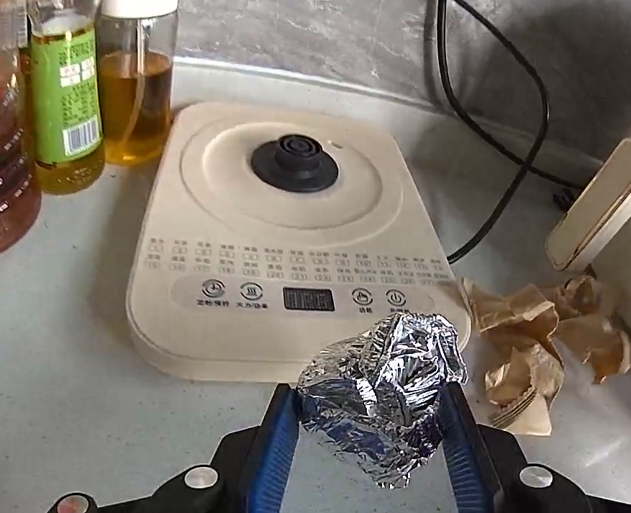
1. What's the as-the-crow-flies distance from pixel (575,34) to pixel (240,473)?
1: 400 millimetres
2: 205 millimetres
1
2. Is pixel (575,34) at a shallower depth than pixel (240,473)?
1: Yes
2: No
2
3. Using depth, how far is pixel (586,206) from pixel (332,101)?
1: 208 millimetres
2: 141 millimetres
1
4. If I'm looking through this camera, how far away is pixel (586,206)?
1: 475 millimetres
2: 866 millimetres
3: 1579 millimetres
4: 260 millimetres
4
